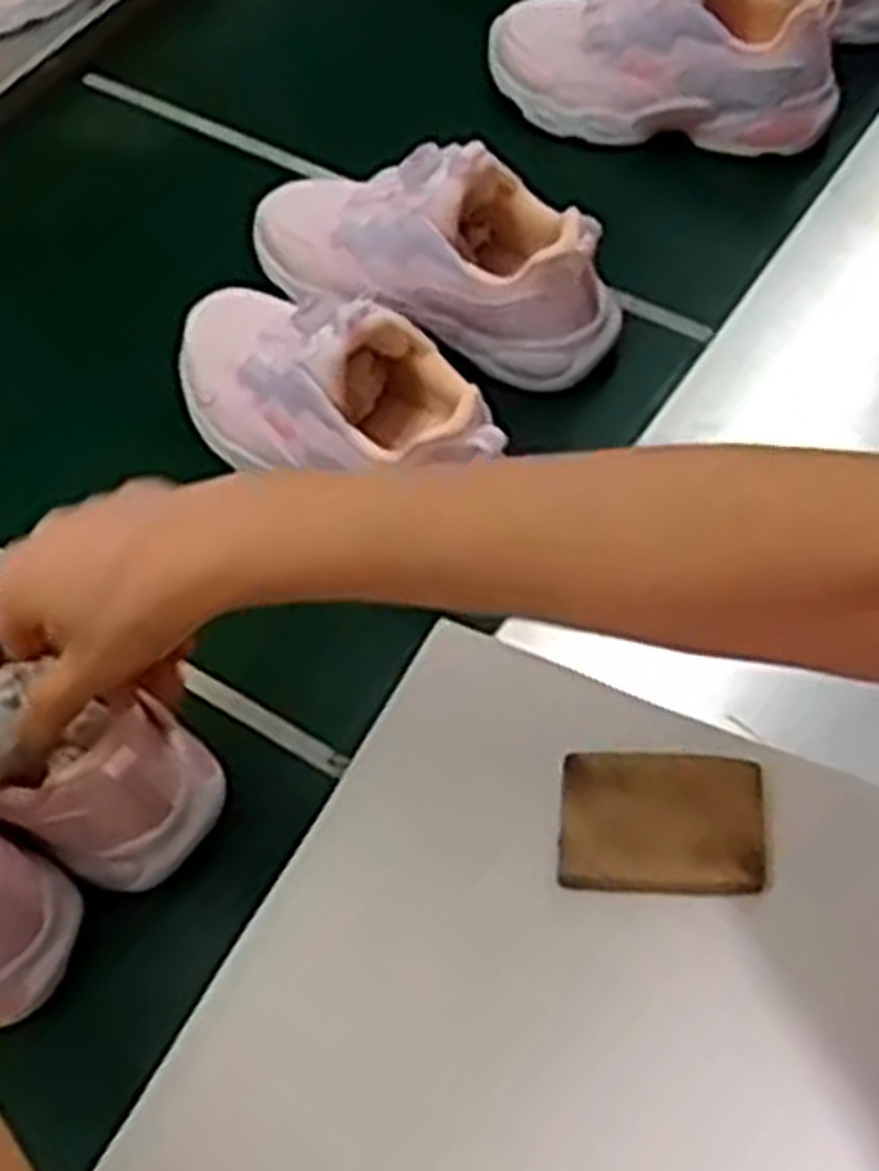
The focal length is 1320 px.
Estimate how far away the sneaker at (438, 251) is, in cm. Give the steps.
Edge pixels: (269, 192), (620, 334)
True size across the line of sight ≈ 20.2 cm
Size in the image = √((620 − 269)² + (334 − 192)²) = 379 px
Depth = focal length × true size ÷ size in the image = 1320 × 20.2 ÷ 379 = 70.4 cm
